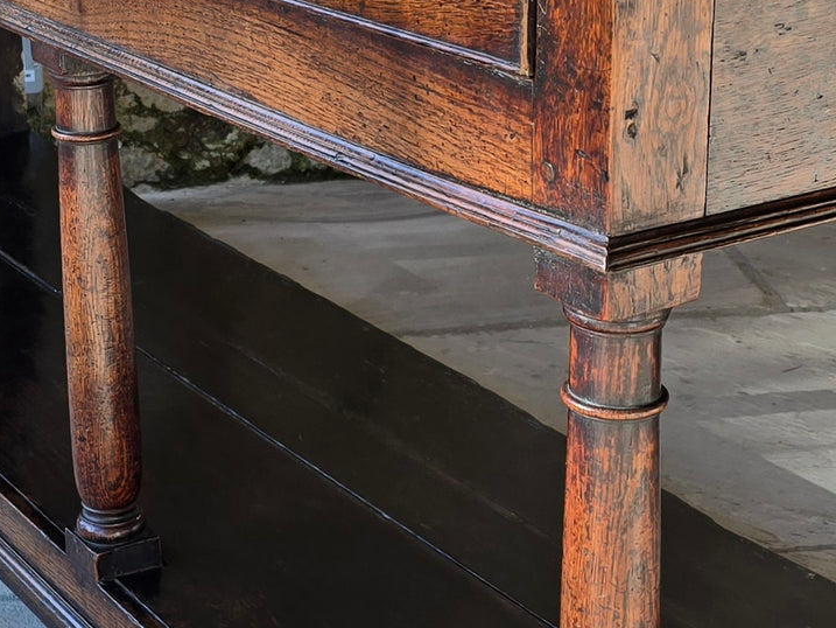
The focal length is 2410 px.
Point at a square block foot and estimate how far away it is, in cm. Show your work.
Position in the image: (112, 557)
Endpoints: (69, 558), (159, 556)
Size in pixels = √((159 - 69)² + (558 - 556)²) = 90 px
Physical size ≈ 6.2 cm
Depth = focal length · physical size / size in pixels = 2410 · 6.2 / 90 = 166.0 cm
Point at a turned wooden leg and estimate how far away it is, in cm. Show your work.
Position in the image: (98, 325)
Endpoints: (77, 60), (117, 576)
Size in pixels = √((117 - 77)² + (576 - 60)²) = 518 px
Physical size ≈ 34.5 cm
Depth = focal length · physical size / size in pixels = 2410 · 34.5 / 518 = 160.5 cm
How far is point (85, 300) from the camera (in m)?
1.606
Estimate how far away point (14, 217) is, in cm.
238.3
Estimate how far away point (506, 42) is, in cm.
119.6
